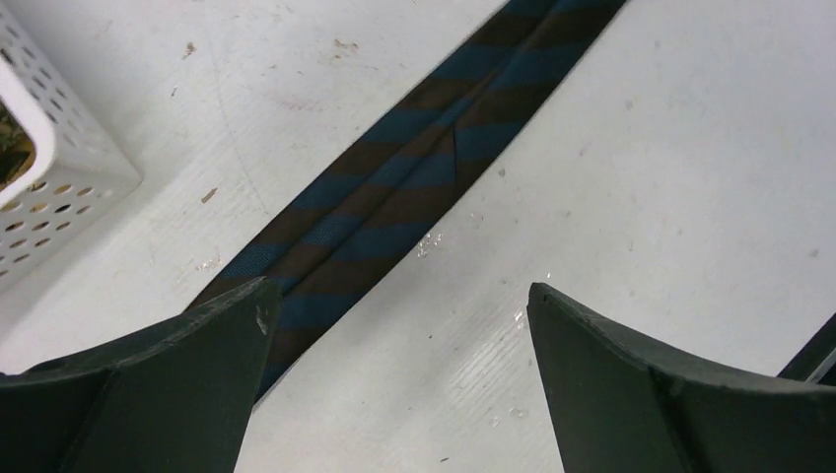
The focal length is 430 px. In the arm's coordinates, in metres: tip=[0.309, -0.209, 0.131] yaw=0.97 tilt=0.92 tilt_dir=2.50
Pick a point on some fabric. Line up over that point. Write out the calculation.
Fabric: pixel (358, 219)
Where the gripper would land: (401, 274)
Error right in the picture ≈ -0.027 m
Error up in the picture ≈ 0.035 m
Picture right, in the arm's axes = (cos(yaw), sin(yaw)) = (cos(0.97), sin(0.97)) = (0.565, 0.825)
Picture up, in the arm's axes = (-sin(yaw), cos(yaw)) = (-0.825, 0.565)
Move = error right × picture right + error up × picture up = -0.027 × (0.565, 0.825) + 0.035 × (-0.825, 0.565) = (-0.044, -0.002) m
Goal = tip + move = (0.309, -0.209) + (-0.044, -0.002) = (0.265, -0.211) m
Length of the move = √((-0.044)² + (-0.002)²) = 0.044 m
Lined up before moving (within 0.02 m)? 0.044 ≥ 0.02, so no
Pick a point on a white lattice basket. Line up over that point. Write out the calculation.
White lattice basket: pixel (79, 177)
Where the gripper would land: (401, 274)
Error right in the picture ≈ -0.161 m
Error up in the picture ≈ 0.051 m
Picture right, in the arm's axes = (cos(yaw), sin(yaw)) = (cos(0.97), sin(0.97)) = (0.565, 0.825)
Picture up, in the arm's axes = (-sin(yaw), cos(yaw)) = (-0.825, 0.565)
Move = error right × picture right + error up × picture up = -0.161 × (0.565, 0.825) + 0.051 × (-0.825, 0.565) = (-0.133, -0.104) m
Goal = tip + move = (0.309, -0.209) + (-0.133, -0.104) = (0.176, -0.313) m
Length of the move = √((-0.133)² + (-0.104)²) = 0.169 m
Lined up before moving (within 0.02 m)? 0.169 ≥ 0.02, so no
